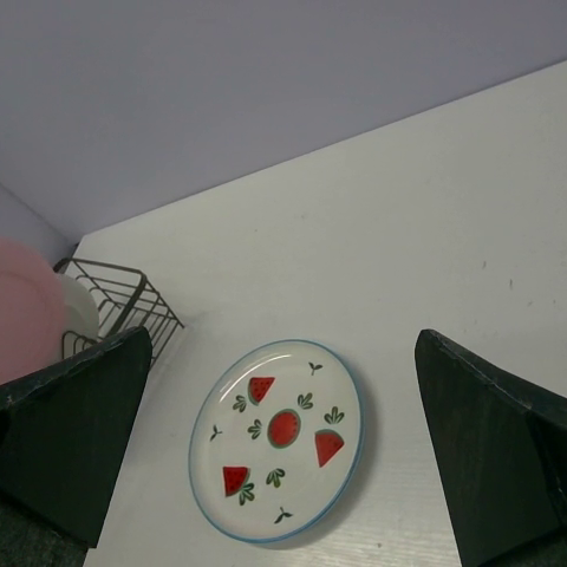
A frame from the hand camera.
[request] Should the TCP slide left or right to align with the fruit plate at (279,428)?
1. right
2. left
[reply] 2. left
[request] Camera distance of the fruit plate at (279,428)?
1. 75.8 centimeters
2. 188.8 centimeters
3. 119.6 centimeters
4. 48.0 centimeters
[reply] 4. 48.0 centimeters
